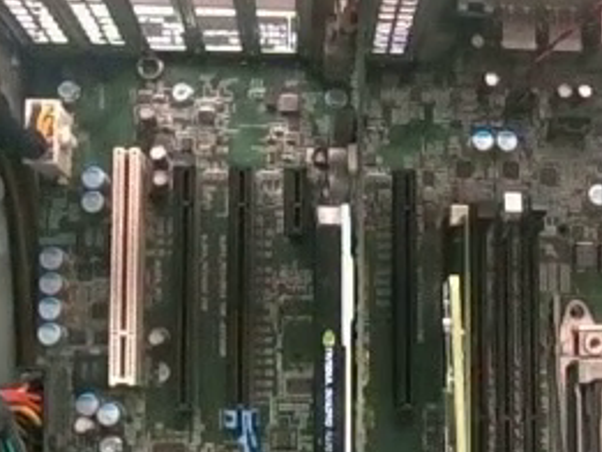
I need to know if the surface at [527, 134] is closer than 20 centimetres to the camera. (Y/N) N
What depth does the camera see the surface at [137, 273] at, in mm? Estimated at 336 millimetres.
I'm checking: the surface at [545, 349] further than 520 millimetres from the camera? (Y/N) N
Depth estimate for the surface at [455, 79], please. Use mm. About 362 millimetres from the camera.
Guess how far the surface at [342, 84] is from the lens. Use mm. Around 360 millimetres.
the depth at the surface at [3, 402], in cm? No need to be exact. Approximately 29 centimetres.
